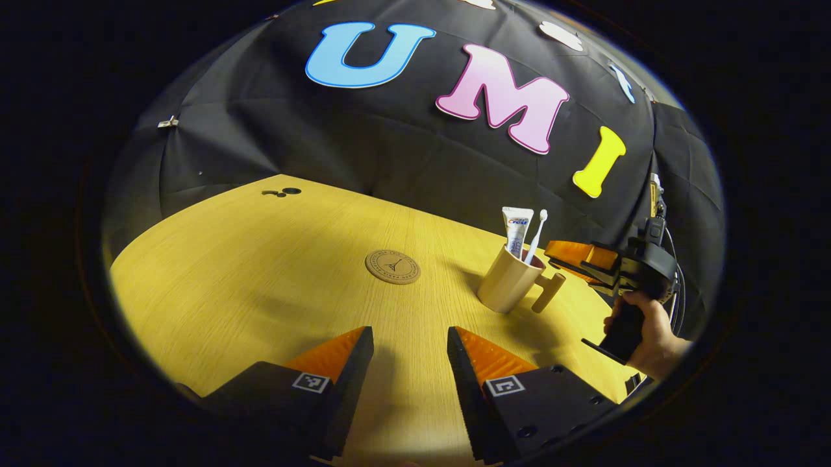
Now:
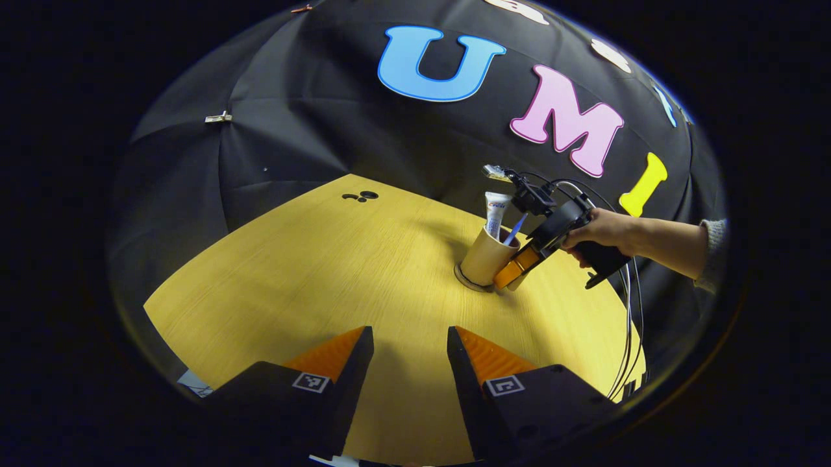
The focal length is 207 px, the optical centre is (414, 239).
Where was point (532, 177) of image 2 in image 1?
[468, 157]
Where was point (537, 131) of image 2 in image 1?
[467, 107]
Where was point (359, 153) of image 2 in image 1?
[289, 152]
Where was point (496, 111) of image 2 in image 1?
[422, 92]
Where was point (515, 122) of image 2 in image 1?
[442, 99]
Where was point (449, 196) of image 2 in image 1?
[380, 189]
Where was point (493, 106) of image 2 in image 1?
[419, 87]
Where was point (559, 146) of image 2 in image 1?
[494, 122]
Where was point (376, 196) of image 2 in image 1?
[299, 191]
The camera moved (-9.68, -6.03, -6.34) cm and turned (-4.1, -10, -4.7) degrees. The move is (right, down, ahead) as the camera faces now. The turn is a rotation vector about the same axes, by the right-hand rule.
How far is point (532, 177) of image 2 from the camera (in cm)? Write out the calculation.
Same point in image 1: (468, 157)
Lens distortion: too large to triangulate
Depth ≈ 53.4 cm
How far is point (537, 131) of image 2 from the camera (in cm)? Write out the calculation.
Same point in image 1: (467, 107)
Lens distortion: too large to triangulate
Depth ≈ 42.9 cm
